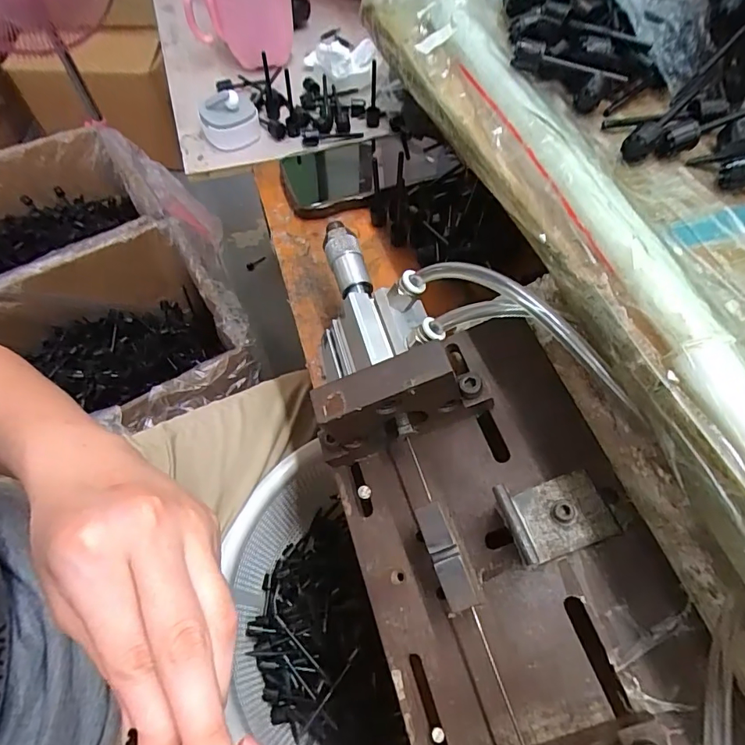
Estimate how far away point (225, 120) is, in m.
0.444
